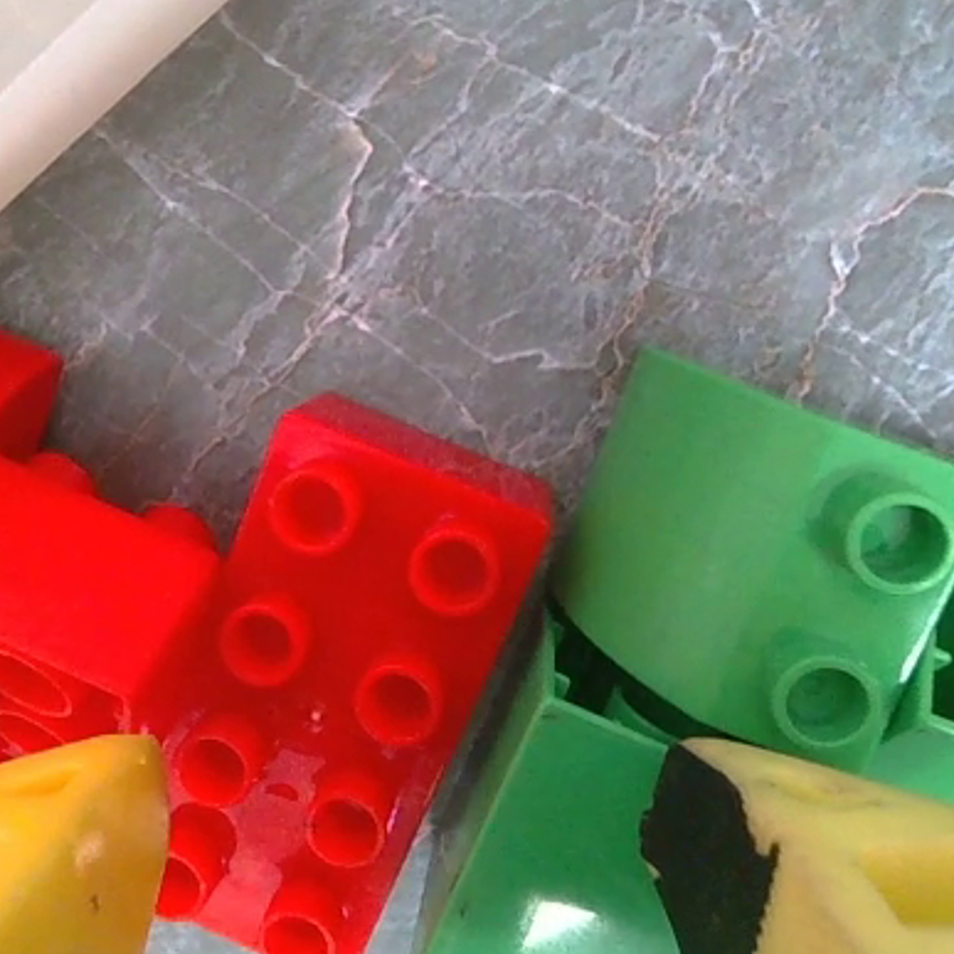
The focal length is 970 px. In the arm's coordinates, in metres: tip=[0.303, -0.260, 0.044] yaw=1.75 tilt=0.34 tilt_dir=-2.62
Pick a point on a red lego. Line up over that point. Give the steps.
Red lego: at (388, 550)
Where the gripper would land: (419, 742)
Offset right in the picture ≈ -0.003 m
Offset up in the picture ≈ 0.021 m
Picture right, in the arm's axes = (cos(yaw), sin(yaw)) = (cos(1.75), sin(1.75)) = (-0.178, 0.984)
Picture up, in the arm's axes = (-sin(yaw), cos(yaw)) = (-0.984, -0.178)
Move = offset right × picture right + offset up × picture up = -0.003 × (-0.178, 0.984) + 0.021 × (-0.984, -0.178) = (-0.020, -0.007) m
New position = tip + move = (0.303, -0.260) + (-0.020, -0.007) = (0.283, -0.267) m
Length of the move = √((-0.020)² + (-0.007)²) = 0.021 m
Lined up before the move (within 0.02 m)? 0.021 ≥ 0.02, so no
